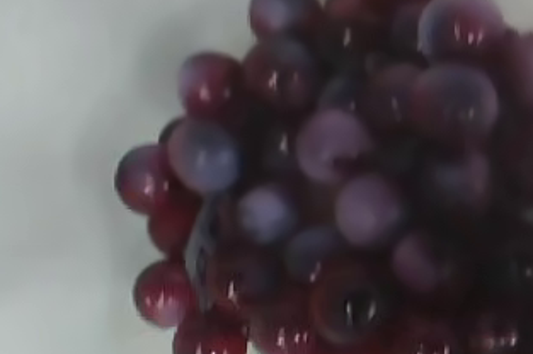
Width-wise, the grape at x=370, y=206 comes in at 1.6 centimetres.
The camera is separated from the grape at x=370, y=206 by 18.3 centimetres.
